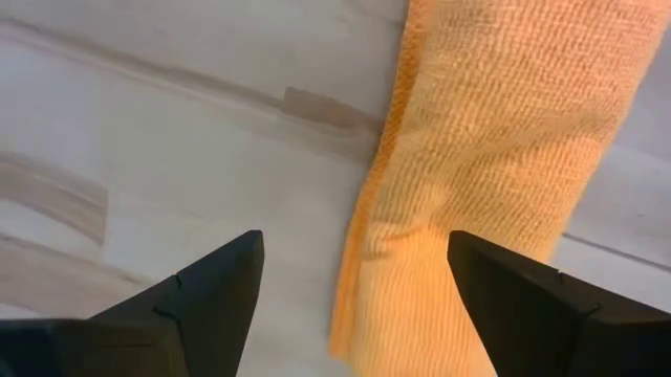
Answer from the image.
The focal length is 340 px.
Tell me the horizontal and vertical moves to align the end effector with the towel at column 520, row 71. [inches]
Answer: Right: 2.0 inches, up: 2.1 inches.
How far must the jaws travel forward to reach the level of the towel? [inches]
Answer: 0.9 inches.
